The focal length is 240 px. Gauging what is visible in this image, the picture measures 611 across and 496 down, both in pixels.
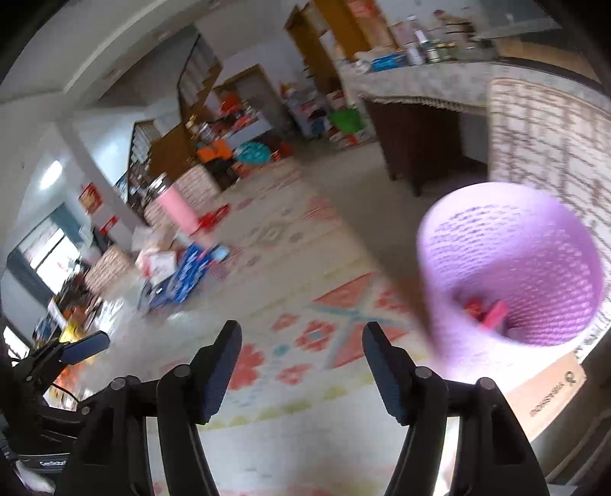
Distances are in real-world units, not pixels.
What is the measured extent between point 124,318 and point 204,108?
347.1 cm

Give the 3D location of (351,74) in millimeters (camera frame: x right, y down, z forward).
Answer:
(336, -1283, 1178)

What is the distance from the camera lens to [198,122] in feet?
8.428

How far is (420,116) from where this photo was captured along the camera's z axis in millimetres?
1099

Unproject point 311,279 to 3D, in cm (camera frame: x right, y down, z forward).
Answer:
(1.2, 1.8, 26.4)

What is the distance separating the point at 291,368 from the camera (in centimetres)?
19.6

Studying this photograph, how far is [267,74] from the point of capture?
361.1 cm

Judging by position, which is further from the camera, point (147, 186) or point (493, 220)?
point (147, 186)

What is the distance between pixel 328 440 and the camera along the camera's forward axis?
13.6 centimetres

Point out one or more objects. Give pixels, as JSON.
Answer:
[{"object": "purple basket", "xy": [511, 267]}]

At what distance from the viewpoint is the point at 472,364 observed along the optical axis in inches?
5.75

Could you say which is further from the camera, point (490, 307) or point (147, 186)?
point (147, 186)

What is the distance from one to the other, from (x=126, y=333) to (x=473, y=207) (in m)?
0.689

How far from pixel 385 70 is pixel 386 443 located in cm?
140.2

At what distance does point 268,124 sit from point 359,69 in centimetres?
175.5

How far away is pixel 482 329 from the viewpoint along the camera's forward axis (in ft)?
0.374

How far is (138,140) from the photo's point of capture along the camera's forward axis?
3.386 metres
